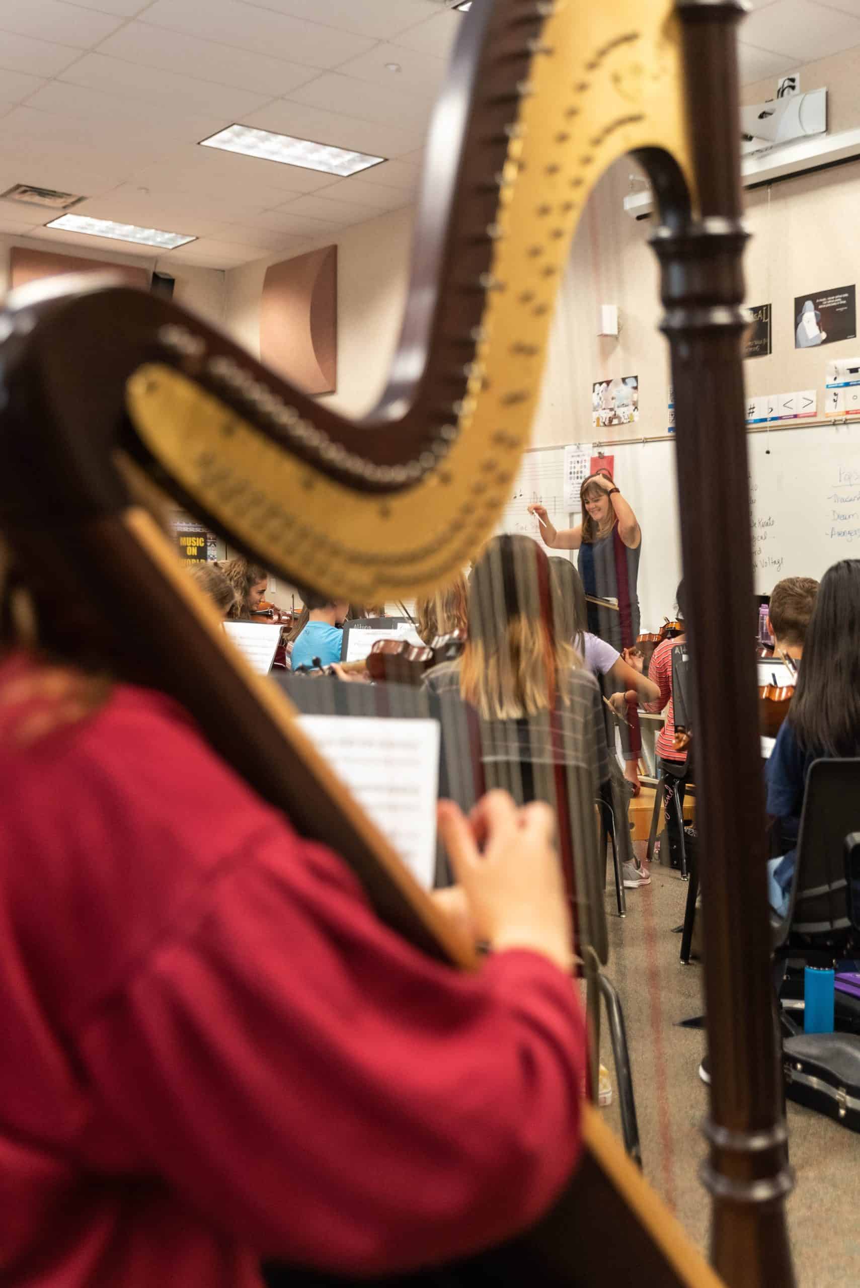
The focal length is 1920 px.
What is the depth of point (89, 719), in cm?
282.8
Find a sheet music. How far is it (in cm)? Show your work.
Location: (384, 786)
Endpoints: (350, 716), (433, 880)
Apparent size = √((433 - 350)² + (880 - 716)²) = 184 px
Real size ≈ 32.0 cm
Distance = focal length · real size / apparent size = 1920 · 32.0 / 184 = 333.9 cm
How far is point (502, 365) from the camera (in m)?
3.12
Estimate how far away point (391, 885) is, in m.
2.92
